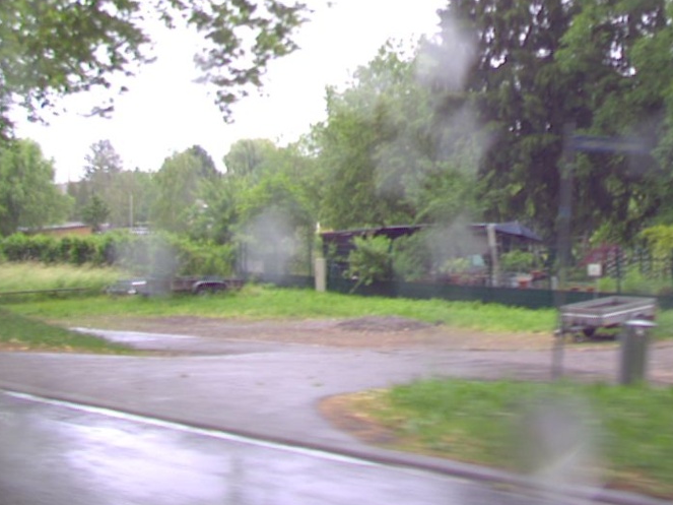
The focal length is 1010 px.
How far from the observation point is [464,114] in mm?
45932

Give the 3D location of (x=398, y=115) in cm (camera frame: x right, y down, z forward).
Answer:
(304, -644, 4862)

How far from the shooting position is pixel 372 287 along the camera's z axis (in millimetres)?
36000

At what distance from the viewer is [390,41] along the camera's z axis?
79.3 metres

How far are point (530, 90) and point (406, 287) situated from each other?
12.7 metres

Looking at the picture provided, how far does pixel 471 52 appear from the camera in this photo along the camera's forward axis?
160ft

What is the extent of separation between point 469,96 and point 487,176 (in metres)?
3.47

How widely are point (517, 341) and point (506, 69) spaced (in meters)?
24.3

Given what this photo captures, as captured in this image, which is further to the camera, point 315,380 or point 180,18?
point 180,18

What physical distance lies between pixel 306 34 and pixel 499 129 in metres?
22.0

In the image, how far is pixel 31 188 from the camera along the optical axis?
252 feet

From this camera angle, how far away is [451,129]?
141ft

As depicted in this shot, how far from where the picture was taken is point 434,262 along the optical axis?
38.5 m

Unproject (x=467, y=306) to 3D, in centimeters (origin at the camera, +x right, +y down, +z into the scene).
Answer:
(394, 156, 3003)

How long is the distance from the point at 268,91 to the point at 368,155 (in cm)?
2509

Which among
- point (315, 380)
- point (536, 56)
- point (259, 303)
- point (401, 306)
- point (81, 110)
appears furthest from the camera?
point (536, 56)

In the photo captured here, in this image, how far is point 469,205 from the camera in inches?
1388

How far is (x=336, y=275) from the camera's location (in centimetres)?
3780

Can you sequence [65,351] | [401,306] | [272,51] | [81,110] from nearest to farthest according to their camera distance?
[65,351] → [81,110] → [272,51] → [401,306]

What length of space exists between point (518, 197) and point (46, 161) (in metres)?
46.5

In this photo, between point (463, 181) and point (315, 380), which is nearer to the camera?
point (315, 380)

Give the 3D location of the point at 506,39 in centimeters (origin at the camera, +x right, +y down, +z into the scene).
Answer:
(754, -922, 4419)

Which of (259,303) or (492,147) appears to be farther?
(492,147)
